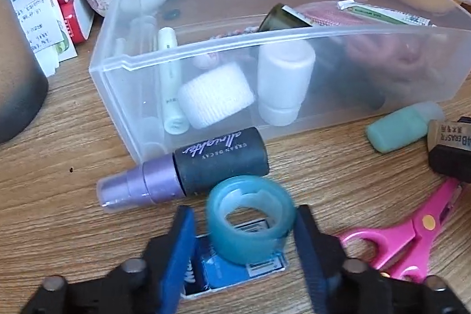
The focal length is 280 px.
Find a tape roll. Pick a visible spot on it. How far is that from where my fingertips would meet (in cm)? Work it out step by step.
Where the fingertips would meet: at (244, 216), depth ≈ 13.1 cm
Tape roll: at (243, 247), depth ≈ 10.7 cm
Ahead = object depth - fingertip depth = 10.7 - 13.1 = -2.4 cm
Right of the fingertips ≈ 0.0 cm
Down from the fingertips ≈ 0.7 cm
Total distance = √(ahead² + right² + down²) = √((-2.4)² + 0.0² + 0.7²) = 2.5 cm
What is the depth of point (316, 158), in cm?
15.9
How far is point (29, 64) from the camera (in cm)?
16.2
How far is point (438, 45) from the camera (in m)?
0.13
